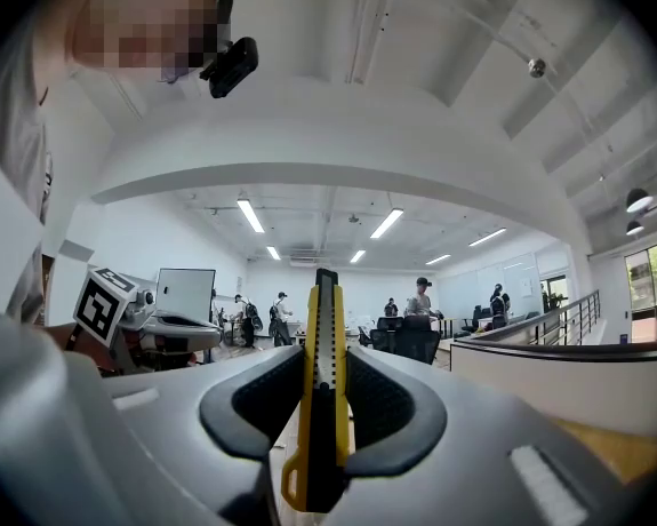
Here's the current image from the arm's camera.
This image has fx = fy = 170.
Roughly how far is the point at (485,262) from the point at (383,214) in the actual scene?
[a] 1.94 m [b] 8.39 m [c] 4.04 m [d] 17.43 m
c

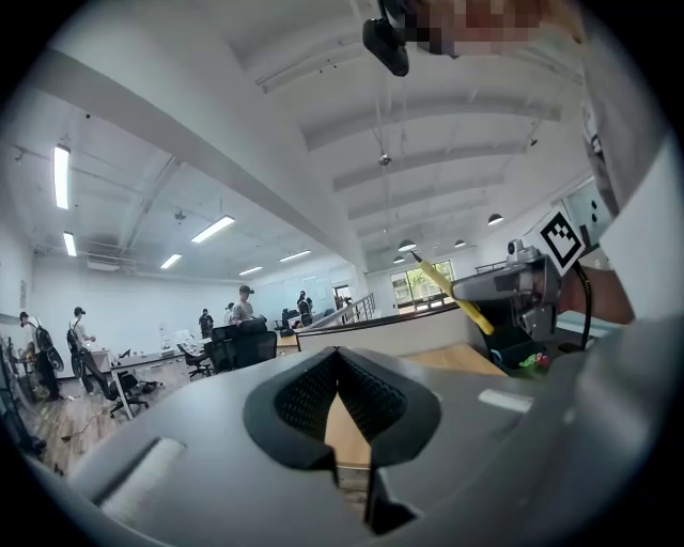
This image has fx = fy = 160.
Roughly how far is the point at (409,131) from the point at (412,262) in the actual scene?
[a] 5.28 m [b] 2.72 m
a

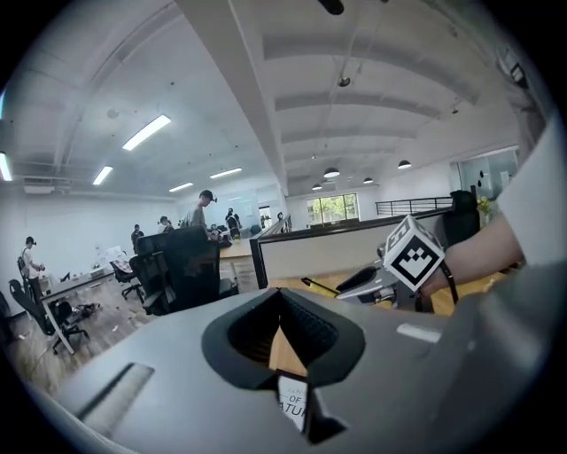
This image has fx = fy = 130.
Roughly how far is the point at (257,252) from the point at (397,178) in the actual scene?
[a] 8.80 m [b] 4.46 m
a

